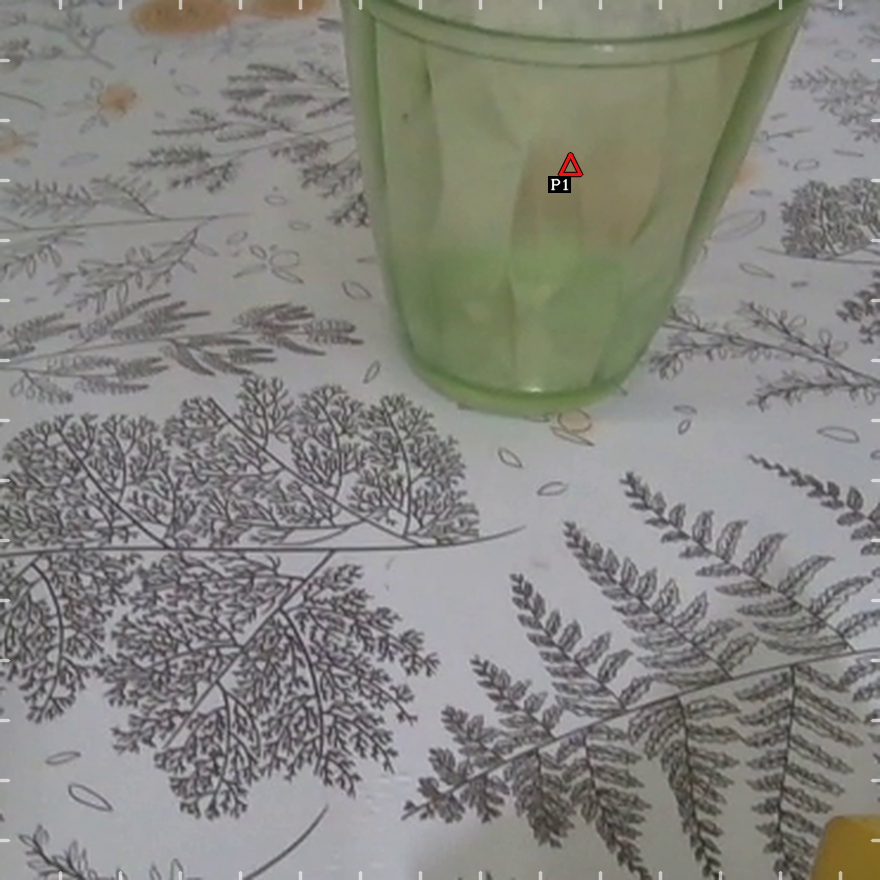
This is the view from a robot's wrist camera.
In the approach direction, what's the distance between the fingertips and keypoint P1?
~95 mm
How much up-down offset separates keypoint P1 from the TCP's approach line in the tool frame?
up 60 mm
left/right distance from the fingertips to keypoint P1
right 38 mm
